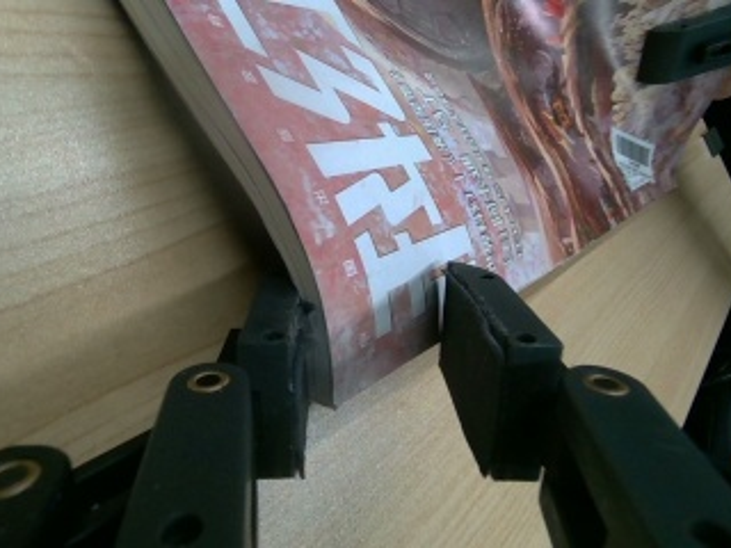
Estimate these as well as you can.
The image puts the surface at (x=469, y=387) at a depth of 8.4 centimeters.
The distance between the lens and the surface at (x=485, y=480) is 14.1 centimeters.
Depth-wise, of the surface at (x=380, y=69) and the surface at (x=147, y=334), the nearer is the surface at (x=147, y=334).
